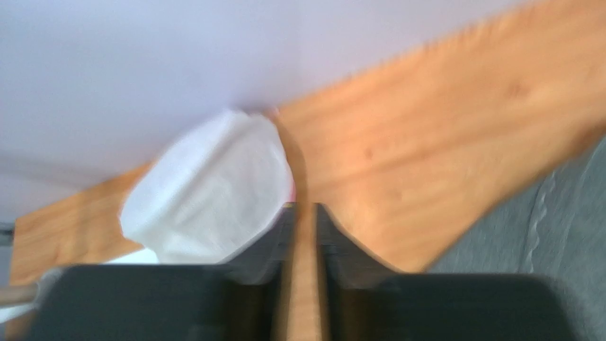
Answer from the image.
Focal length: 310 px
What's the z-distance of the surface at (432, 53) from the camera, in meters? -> Maybe 0.321m.
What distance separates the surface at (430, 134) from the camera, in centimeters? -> I'd say 29.9cm.
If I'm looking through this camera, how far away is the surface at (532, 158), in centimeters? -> Close to 26.3cm.
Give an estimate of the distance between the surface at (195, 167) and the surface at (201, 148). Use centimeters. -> They're about 1.8cm apart.
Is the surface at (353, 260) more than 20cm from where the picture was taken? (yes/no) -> no
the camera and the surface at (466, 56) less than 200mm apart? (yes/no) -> no
